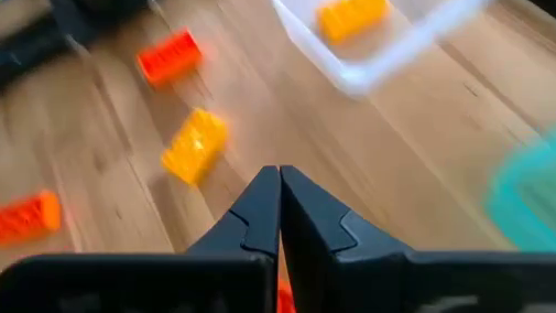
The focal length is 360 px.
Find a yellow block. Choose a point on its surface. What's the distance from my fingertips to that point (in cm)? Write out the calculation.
Where the fingertips would meet: at (282, 179), depth ~ 10.9 cm
Yellow block: at (199, 140), depth ~ 33.4 cm
Ahead = object depth - fingertip depth = 33.4 - 10.9 = 22.5 cm
Right of the fingertips ~ -5.5 cm
Down from the fingertips ~ 0.2 cm
Straight-line distance = sqrt(ahead**2 + right**2 + down**2) = sqrt(22.5**2 + (-5.5)**2 + 0.2**2) = 23.2 cm
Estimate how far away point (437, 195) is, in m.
0.288
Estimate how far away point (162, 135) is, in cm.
37.1
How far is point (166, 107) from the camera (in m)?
0.384
